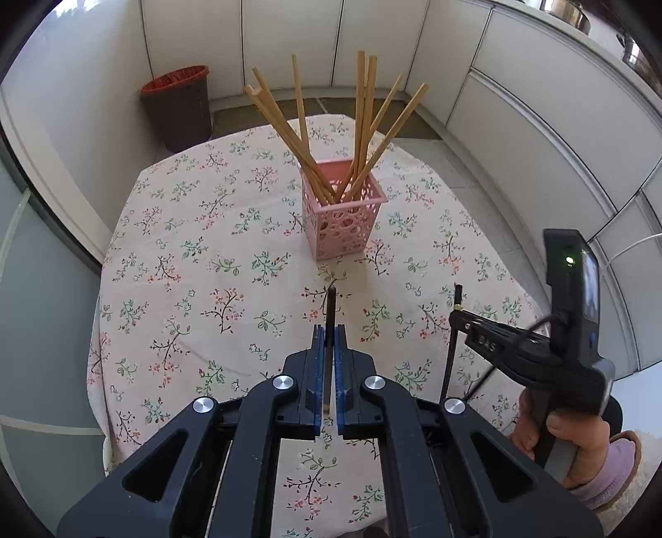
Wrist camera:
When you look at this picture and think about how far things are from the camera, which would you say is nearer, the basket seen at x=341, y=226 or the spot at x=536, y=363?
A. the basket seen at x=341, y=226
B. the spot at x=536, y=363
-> B
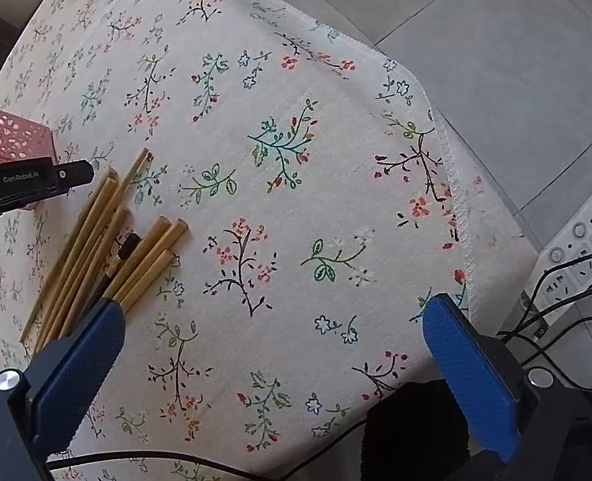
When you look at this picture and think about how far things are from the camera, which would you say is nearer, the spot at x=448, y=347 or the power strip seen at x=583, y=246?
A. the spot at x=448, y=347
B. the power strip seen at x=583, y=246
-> A
